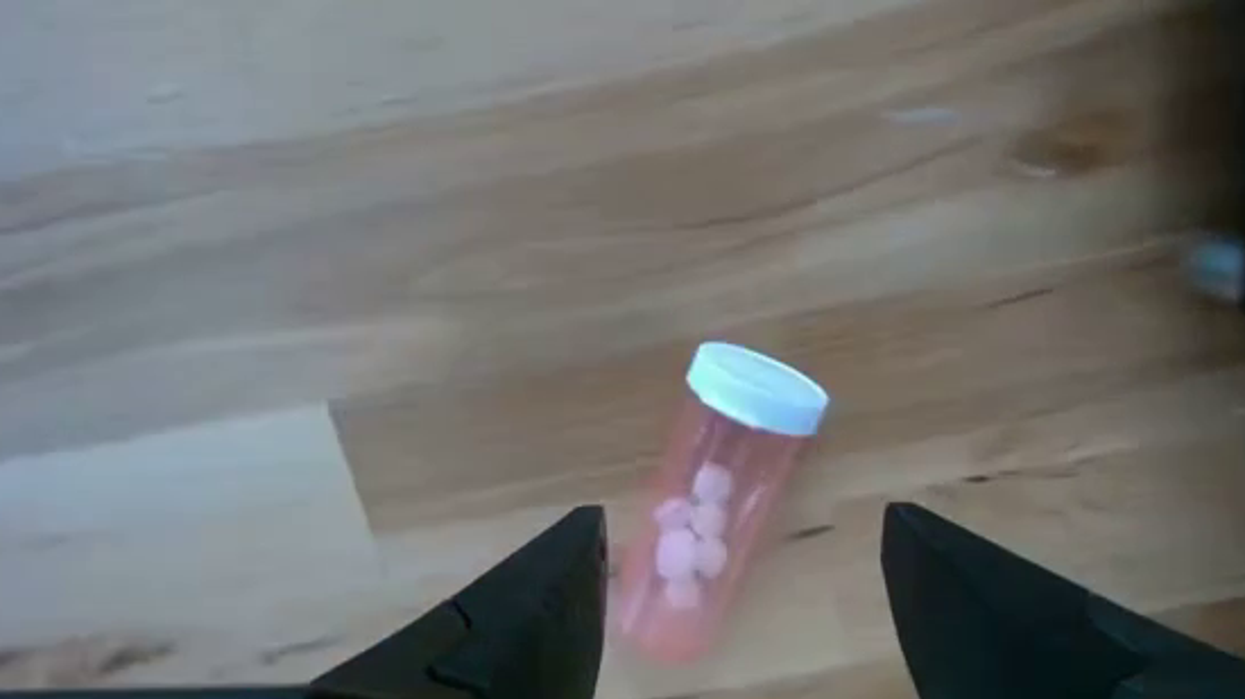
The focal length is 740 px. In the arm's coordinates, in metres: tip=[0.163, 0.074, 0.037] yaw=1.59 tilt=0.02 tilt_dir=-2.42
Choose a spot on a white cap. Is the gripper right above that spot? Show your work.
White cap: pixel (761, 385)
Spot straight below the gripper: (739, 416)
Error right in the picture: about 0.005 m
Error up in the picture: about 0.007 m
Picture right, in the arm's axes = (cos(yaw), sin(yaw)) = (cos(1.59), sin(1.59)) = (-0.019, 1.000)
Picture up, in the arm's axes = (-sin(yaw), cos(yaw)) = (-1.000, -0.019)
Move = error right * picture right + error up * picture up = 0.005 * (-0.019, 1.000) + 0.007 * (-1.000, -0.019) = (-0.007, 0.005) m
Target = tip + move = (0.163, 0.074) + (-0.007, 0.005) = (0.156, 0.079) m
Distance to move = sqrt((-0.007)^2 + 0.005^2) = 0.009 m
Lined up (within 0.02 m)? 0.009 < 0.02, so yes
